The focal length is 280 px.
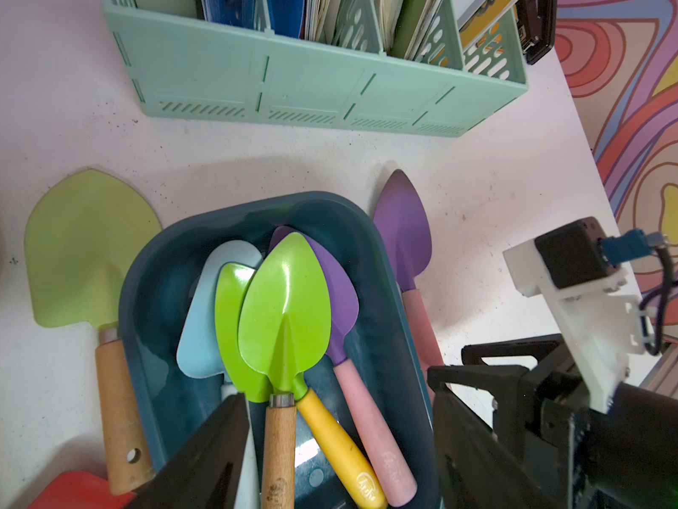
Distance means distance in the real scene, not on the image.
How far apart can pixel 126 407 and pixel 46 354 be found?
0.064 meters

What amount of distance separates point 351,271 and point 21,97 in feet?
0.854

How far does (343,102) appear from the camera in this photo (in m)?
0.241

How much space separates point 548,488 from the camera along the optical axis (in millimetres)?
158

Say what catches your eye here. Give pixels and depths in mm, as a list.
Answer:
- wooden handle [280,448]: 197 mm
- pink handle [420,321]: 277 mm
- teal storage box [238,211]: 176 mm

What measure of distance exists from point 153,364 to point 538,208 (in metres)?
0.455

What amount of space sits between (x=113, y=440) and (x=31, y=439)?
57 millimetres

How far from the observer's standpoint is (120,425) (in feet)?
0.550

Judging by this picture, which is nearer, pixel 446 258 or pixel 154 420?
pixel 154 420

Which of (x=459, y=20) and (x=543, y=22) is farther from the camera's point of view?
(x=543, y=22)

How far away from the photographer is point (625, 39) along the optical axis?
43.3 centimetres

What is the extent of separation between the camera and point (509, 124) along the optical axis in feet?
1.270

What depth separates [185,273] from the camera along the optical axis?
8.06 inches

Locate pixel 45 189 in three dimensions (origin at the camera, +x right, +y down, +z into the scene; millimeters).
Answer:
(-197, -41, 189)

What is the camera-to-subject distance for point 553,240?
16.4 centimetres

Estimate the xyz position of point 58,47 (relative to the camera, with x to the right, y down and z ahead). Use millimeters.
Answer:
(-201, -139, 201)

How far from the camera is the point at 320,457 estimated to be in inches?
9.51

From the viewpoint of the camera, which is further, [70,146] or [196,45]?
[70,146]
